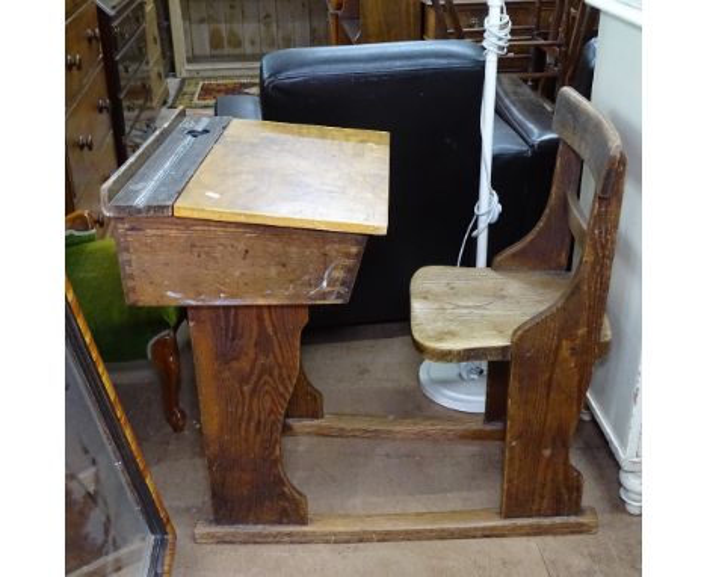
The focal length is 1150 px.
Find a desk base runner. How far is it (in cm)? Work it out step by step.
Position in the image: (399, 529)
Opposite edges: (194, 535), (595, 523)
Span in the image = √((595 − 194)² + (535 − 523)²) = 401 px
Actual span ≈ 82.9 cm
Distance from the camera = focal length × actual span ÷ span in the image = 1150 × 82.9 ÷ 401 = 237.7 cm
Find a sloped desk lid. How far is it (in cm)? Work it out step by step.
Position in the image: (293, 178)
Opposite edges: (191, 178), (387, 178)
Span in the image = 387 − 191 = 196 px
Actual span ≈ 36.8 cm
Distance from the camera = focal length × actual span ÷ span in the image = 1150 × 36.8 ÷ 196 = 215.9 cm
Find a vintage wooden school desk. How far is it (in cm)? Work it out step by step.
Position in the image: (256, 313)
Opposite edges: (192, 118), (369, 539)
Span in the image = √((369 − 192)² + (539 − 118)²) = 457 px
Actual span ≈ 86.5 cm
Distance from the camera = focal length × actual span ÷ span in the image = 1150 × 86.5 ÷ 457 = 217.7 cm
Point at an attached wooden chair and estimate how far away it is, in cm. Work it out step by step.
Position in the image: (535, 317)
Opposite edges: (502, 514), (574, 91)
Span in the image = √((574 − 502)² + (514 − 91)²) = 429 px
Actual span ≈ 84.9 cm
Distance from the camera = focal length × actual span ÷ span in the image = 1150 × 84.9 ÷ 429 = 227.6 cm
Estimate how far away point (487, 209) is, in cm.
261.0
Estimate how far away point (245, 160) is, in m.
2.221
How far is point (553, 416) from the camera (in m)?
2.268
